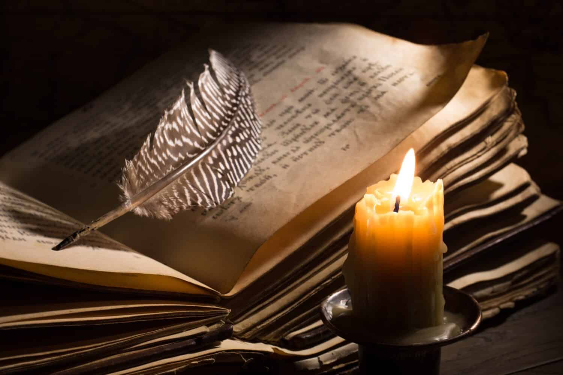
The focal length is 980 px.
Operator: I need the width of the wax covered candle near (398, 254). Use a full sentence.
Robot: The wax covered candle near (398, 254) has a width of 46 mm.
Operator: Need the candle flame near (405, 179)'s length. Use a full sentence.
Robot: The estimate for the length of the candle flame near (405, 179) is 30 mm.
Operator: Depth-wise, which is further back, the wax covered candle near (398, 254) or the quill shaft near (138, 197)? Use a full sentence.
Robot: Checking the wax covered candle near (398, 254) against the quill shaft near (138, 197), the farther from the camera turns out to be the quill shaft.
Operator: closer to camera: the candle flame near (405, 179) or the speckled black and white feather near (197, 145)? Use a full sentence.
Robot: Of the candle flame near (405, 179) and the speckled black and white feather near (197, 145), the lower depth value goes to the candle flame.
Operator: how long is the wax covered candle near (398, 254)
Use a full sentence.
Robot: The estimated length of the wax covered candle near (398, 254) is 91 mm.
